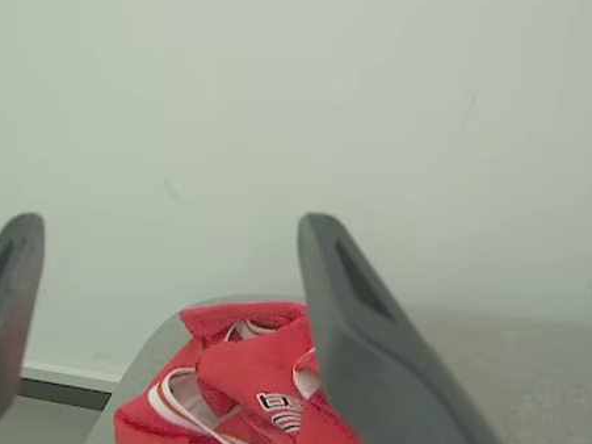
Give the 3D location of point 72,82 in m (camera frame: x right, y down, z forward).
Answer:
(-0.239, -0.150, 0.656)

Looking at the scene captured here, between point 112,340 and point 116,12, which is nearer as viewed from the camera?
point 116,12

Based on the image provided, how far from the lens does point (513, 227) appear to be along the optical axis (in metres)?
0.67

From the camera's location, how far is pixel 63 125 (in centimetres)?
68.3

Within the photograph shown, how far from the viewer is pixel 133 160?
2.269 ft

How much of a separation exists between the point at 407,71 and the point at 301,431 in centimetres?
39.3

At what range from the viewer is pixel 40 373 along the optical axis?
865mm

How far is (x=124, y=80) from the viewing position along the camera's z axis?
0.65 meters

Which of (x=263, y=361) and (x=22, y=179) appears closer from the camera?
(x=263, y=361)

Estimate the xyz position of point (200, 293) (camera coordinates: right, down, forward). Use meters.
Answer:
(-0.114, 0.085, 0.759)

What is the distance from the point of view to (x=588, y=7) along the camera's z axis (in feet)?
1.85

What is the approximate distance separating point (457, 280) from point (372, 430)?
638 millimetres

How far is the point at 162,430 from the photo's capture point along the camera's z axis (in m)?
0.35

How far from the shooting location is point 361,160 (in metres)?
0.65

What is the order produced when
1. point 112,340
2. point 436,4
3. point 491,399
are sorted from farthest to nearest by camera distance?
point 112,340 > point 436,4 > point 491,399

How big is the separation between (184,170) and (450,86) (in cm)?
27.6

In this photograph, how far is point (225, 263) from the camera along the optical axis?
736 millimetres

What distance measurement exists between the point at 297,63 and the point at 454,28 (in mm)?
139

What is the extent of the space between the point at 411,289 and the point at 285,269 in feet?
0.43

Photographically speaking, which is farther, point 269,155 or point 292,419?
point 269,155

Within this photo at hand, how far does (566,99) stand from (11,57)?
1.786 ft

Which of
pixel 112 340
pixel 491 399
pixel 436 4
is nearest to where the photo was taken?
pixel 491 399

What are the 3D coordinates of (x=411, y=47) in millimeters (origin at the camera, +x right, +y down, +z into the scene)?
(100, -156, 598)
